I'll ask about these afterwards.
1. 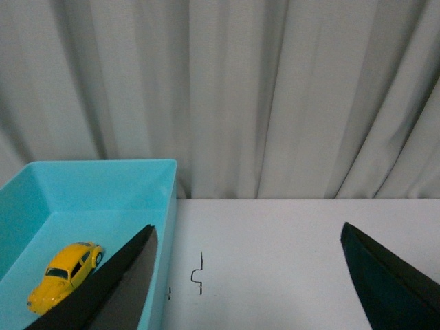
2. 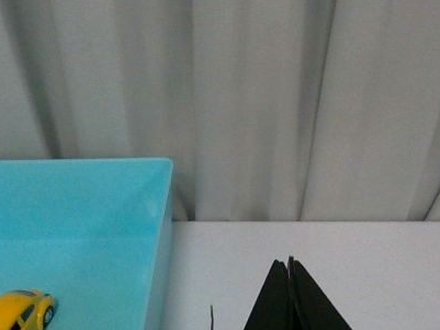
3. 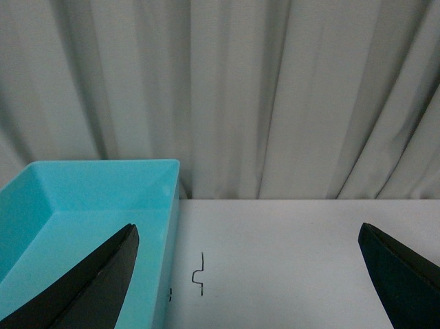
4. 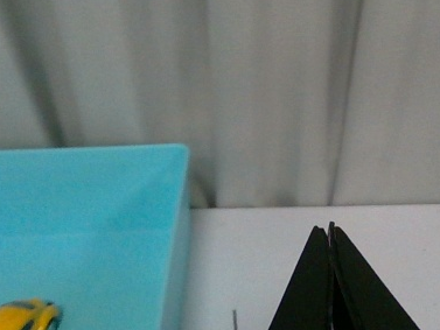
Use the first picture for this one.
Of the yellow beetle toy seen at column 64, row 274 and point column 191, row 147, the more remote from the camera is point column 191, row 147.
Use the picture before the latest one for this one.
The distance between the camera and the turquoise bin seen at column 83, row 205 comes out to 48.2 centimeters.
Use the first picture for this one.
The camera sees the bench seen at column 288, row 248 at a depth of 43.1 centimeters.
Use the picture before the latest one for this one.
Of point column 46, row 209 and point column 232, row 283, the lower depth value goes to point column 232, row 283.
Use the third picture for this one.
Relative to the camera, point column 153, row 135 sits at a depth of 44.3 centimeters.
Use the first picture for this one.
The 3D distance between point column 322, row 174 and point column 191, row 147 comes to 23.9 centimeters.
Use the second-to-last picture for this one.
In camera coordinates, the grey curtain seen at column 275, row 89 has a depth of 41.1 centimeters.
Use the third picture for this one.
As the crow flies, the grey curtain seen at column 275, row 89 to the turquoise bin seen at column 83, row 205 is 38.1 centimeters.
